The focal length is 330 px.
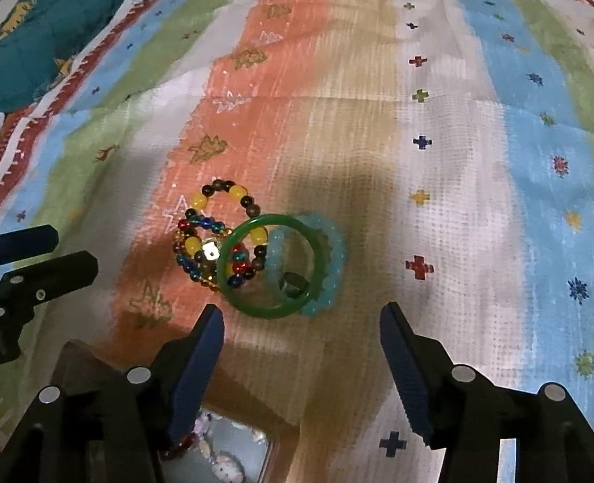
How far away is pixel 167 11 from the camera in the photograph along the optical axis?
48.0 centimetres

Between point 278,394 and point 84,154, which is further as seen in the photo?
point 84,154

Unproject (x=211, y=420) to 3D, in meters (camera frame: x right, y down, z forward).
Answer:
(-0.057, 0.117, 0.187)

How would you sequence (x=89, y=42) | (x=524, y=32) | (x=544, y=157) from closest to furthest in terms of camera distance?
(x=544, y=157), (x=524, y=32), (x=89, y=42)

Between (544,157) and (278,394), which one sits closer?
(278,394)

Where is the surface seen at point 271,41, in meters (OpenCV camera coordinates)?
(-0.034, -0.253, 0.360)

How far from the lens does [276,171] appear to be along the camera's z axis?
0.266 meters

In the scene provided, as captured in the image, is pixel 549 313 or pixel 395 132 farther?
pixel 395 132

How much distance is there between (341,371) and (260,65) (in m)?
0.320

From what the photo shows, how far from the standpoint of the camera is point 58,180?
0.319 meters

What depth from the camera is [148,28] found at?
0.462m

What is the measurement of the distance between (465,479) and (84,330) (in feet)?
0.927

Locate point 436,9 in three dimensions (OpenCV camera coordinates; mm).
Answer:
(197, -331, 351)

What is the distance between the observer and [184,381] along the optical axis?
79 millimetres

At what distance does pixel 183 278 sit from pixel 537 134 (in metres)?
0.338

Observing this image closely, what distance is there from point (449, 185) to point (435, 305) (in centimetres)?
9.7

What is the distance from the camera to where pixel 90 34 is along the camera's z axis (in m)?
0.504

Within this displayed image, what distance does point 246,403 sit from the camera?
7.68 inches

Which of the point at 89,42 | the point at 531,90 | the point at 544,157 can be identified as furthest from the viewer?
the point at 89,42

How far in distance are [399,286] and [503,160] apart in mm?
147

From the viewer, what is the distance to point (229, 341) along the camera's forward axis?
8.38 inches

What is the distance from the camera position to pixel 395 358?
100mm

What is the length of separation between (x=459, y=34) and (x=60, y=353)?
0.502 meters
